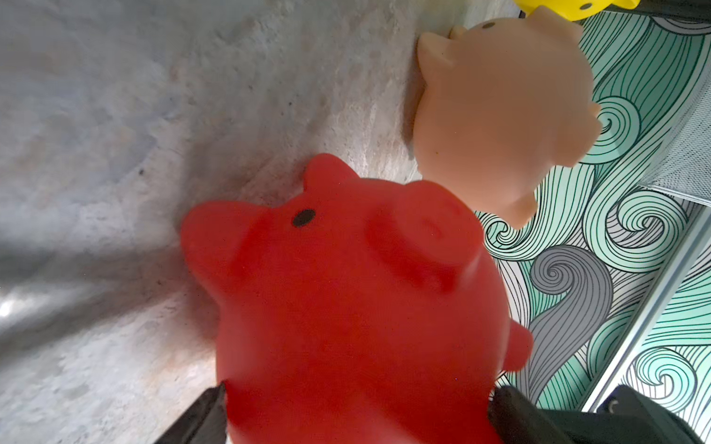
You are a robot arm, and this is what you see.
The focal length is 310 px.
The range from the camera to pixel <395, 346> is 0.080 m.
When pixel <196, 373> and pixel <501, 7> are compared by camera distance, the farther is pixel <501, 7>.
The estimated depth of pixel <262, 385> from the camera is 0.083 m.
Measured from the camera, pixel <195, 327> is 0.123 m away.
Seen from the camera, pixel <317, 72> lies at a depth of 0.127 m.
From the look of it, pixel <570, 159> is 0.173 m from the camera.
